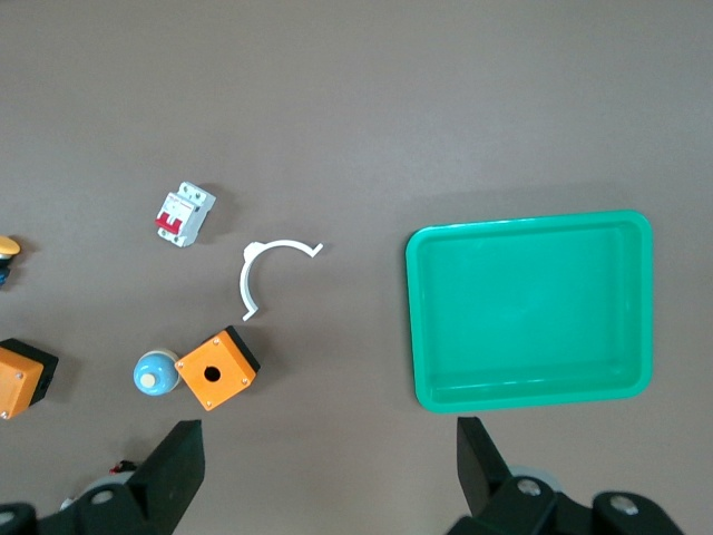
Query: Can you estimate how far pixel (676, 387) is from pixel (504, 276)? Give it in millimetres. Tell me briefly.
Result: That's roughly 311 mm.
Query: Guess how far pixel (509, 128) is from the lens. Give it in millimetres. Tell me briefly.
Result: Roughly 584 mm.
Query: Compute the depth of pixel (408, 477) in camera coordinates. Give it in millimetres. Tell me briefly.
Result: Estimated at 653 mm.
